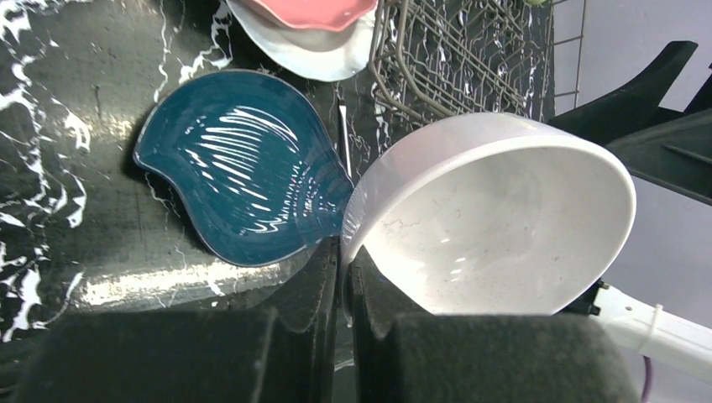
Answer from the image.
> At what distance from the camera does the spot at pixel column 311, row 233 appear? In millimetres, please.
about 342 mm
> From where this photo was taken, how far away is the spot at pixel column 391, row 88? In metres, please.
about 0.445 m
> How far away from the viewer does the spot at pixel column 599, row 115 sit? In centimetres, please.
about 30.8 cm
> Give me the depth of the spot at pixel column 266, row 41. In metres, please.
about 0.300 m
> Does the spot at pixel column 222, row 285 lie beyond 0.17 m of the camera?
yes
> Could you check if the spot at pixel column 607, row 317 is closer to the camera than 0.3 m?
no
